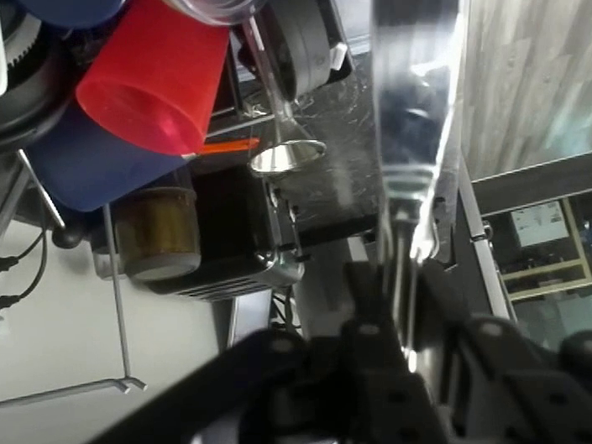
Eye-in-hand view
Are the camera and the red cup at (x=162, y=84) separated by more than 40 centimetres?
nope
Are the camera and point (x=189, y=415) separated by more than 4.8 centimetres?
yep
Are the camera and point (x=561, y=242) separated by more than 970 centimetres?
nope
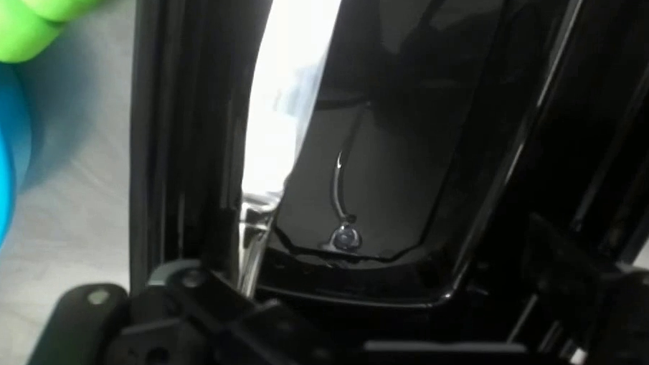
Are the camera and point (x=372, y=187) separated by more than 39 centimetres?
nope
Are the camera and point (x=280, y=325) separated by more than 20 centimetres?
nope
Are the camera and the tray at (x=396, y=156) separated by more than 40 centimetres?
nope
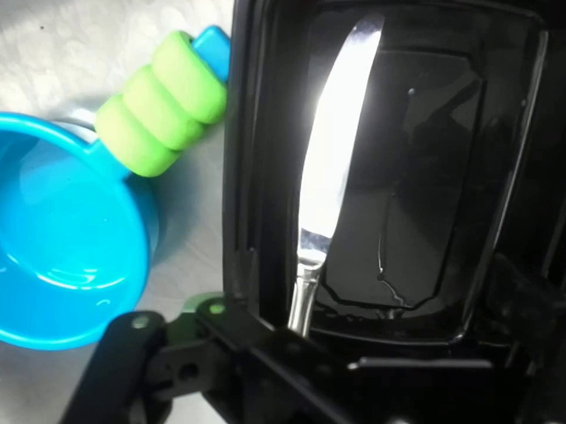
Are the camera and the black tub at (x=420, y=176) separated by more than 11 centimetres?
yep
Are the camera and the blue cup at (x=66, y=224) separated by more than 10 centimetres?
yep
Are the camera and point (x=465, y=96) separated by more than 10 centimetres?
yep
